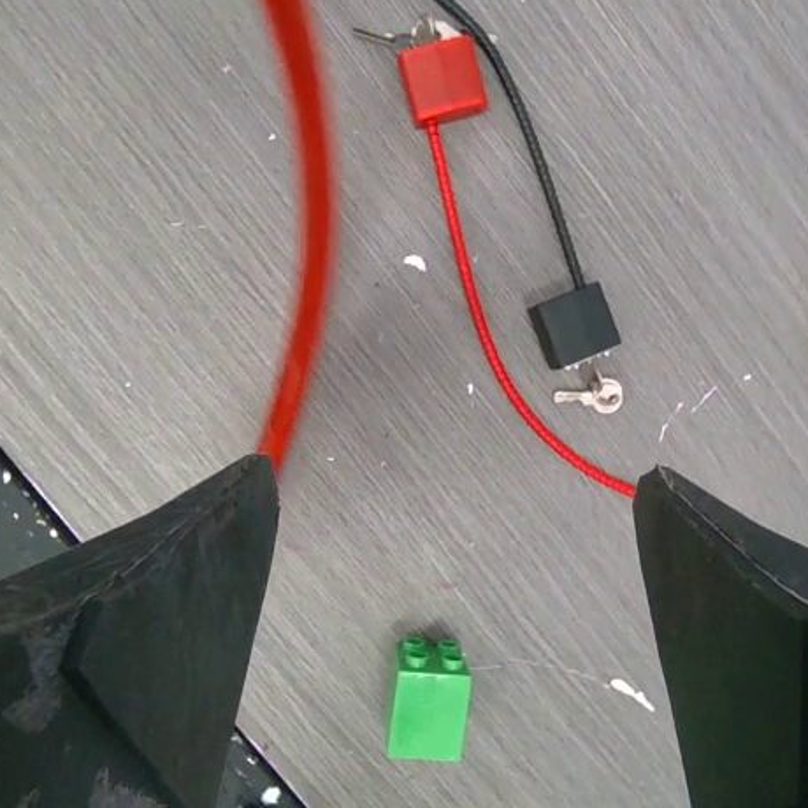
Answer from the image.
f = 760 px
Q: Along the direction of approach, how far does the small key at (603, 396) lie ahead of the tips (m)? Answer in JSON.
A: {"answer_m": 0.144}
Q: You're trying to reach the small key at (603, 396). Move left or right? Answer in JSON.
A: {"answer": "right"}
